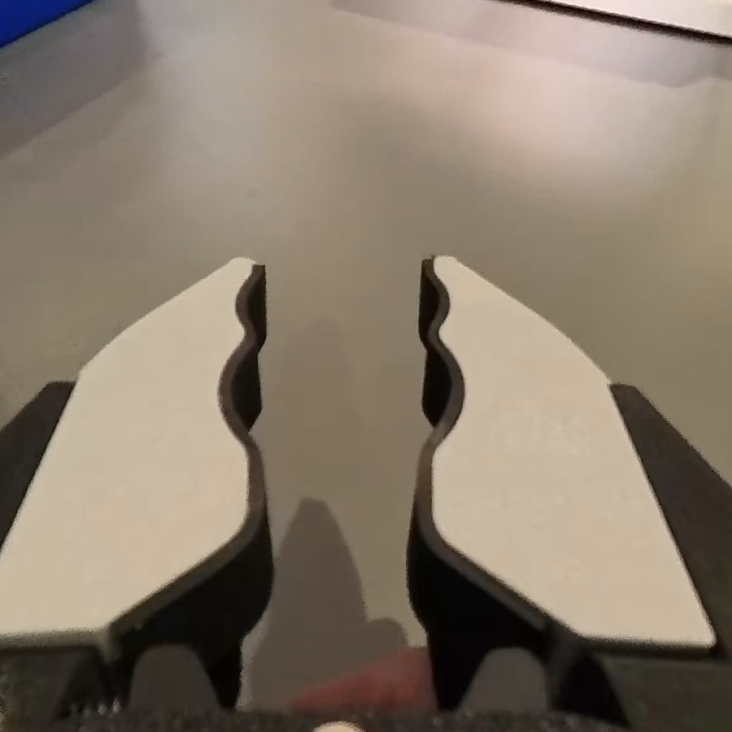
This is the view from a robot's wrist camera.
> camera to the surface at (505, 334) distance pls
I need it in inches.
About 4.1 inches.
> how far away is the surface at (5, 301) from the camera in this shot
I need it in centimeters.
About 24.3 centimeters.
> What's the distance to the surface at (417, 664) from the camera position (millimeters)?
About 169 millimeters.
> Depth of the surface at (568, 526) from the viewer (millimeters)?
About 75 millimeters.
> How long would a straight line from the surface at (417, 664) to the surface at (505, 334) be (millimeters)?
About 102 millimeters.
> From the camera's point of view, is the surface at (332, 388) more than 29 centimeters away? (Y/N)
N.
